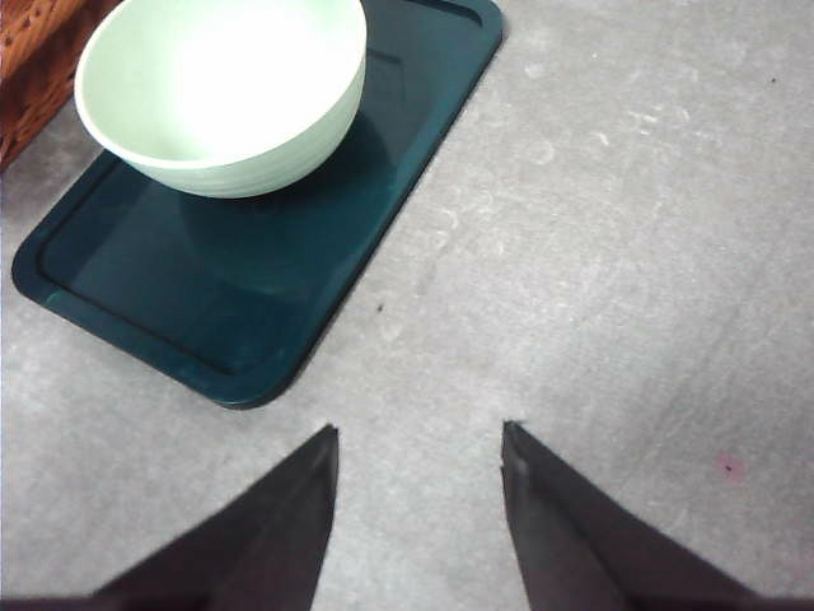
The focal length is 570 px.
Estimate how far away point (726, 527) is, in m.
0.219
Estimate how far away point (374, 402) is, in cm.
25.1
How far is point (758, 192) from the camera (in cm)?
27.7
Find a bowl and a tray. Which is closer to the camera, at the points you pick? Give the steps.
Bowl: pixel (224, 89), depth: about 30.4 cm
Tray: pixel (253, 287), depth: about 27.5 cm
Compare the depths: 27.5 < 30.4
Closer: tray
